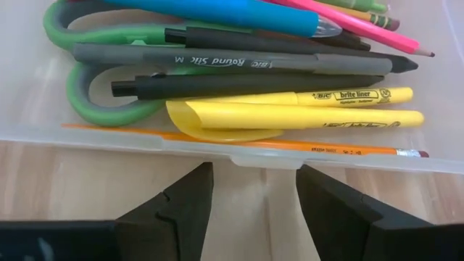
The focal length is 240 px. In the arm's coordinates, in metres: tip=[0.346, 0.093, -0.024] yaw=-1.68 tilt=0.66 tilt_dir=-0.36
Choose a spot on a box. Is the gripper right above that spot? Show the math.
Box: pixel (36, 64)
Going straight down, the gripper lands at: (247, 175)
Error right in the picture ≈ -0.112 m
Error up in the picture ≈ 0.055 m
Picture right, in the arm's axes = (cos(yaw), sin(yaw)) = (cos(-1.68), sin(-1.68)) = (-0.109, -0.994)
Picture up, in the arm's axes = (-sin(yaw), cos(yaw)) = (0.994, -0.109)
Move = error right × picture right + error up × picture up = -0.112 × (-0.109, -0.994) + 0.055 × (0.994, -0.109) = (0.067, 0.105) m
New position = tip + move = (0.346, 0.093) + (0.067, 0.105) = (0.413, 0.198) m
Distance to move = √(0.067² + 0.105²) = 0.125 m
Lined up (within 0.02 m)? 0.125 ≥ 0.02, so no
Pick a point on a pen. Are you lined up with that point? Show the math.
Pen: pixel (322, 64)
Going straight down, the gripper lands at: (247, 175)
Error right in the picture ≈ 0.033 m
Error up in the picture ≈ 0.052 m
Picture right, in the arm's axes = (cos(yaw), sin(yaw)) = (cos(-1.68), sin(-1.68)) = (-0.109, -0.994)
Picture up, in the arm's axes = (-sin(yaw), cos(yaw)) = (0.994, -0.109)
Move = error right × picture right + error up × picture up = 0.033 × (-0.109, -0.994) + 0.052 × (0.994, -0.109) = (0.048, -0.038) m
New position = tip + move = (0.346, 0.093) + (0.048, -0.038) = (0.394, 0.055) m
Distance to move = √(0.048² + (-0.038)²) = 0.061 m
Lined up (within 0.02 m)? 0.061 ≥ 0.02, so no
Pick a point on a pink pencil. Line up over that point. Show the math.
Pink pencil: pixel (365, 29)
Going straight down, the gripper lands at: (247, 175)
Error right in the picture ≈ 0.063 m
Error up in the picture ≈ 0.079 m
Picture right, in the arm's axes = (cos(yaw), sin(yaw)) = (cos(-1.68), sin(-1.68)) = (-0.109, -0.994)
Picture up, in the arm's axes = (-sin(yaw), cos(yaw)) = (0.994, -0.109)
Move = error right × picture right + error up × picture up = 0.063 × (-0.109, -0.994) + 0.079 × (0.994, -0.109) = (0.072, -0.071) m
New position = tip + move = (0.346, 0.093) + (0.072, -0.071) = (0.418, 0.022) m
Distance to move = √(0.072² + (-0.071)²) = 0.101 m
Lined up before the move (within 0.02 m)? 0.101 ≥ 0.02, so no
